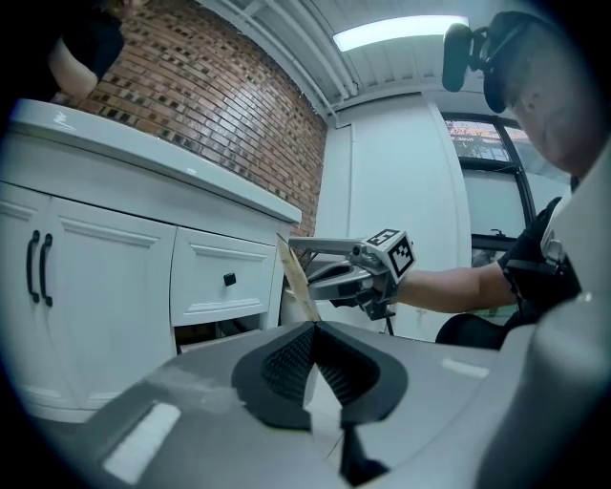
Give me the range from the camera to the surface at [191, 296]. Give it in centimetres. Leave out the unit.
27
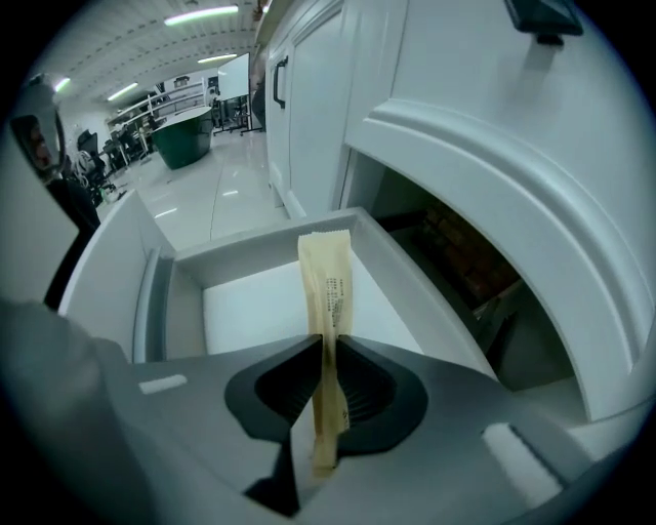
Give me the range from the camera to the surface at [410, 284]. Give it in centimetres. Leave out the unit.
14
